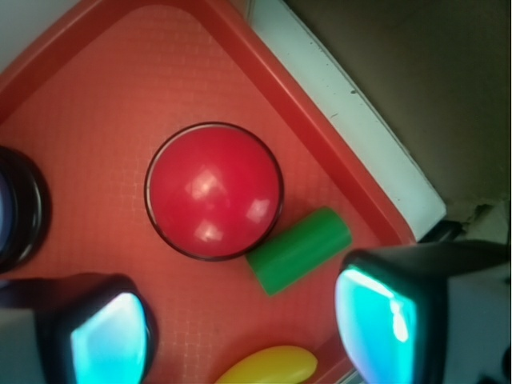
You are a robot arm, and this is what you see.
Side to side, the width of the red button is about 78 mm.
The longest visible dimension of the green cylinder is 63 mm.
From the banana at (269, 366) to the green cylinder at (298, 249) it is 82 mm.
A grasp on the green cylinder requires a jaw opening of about 29 mm.
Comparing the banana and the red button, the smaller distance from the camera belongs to the red button.
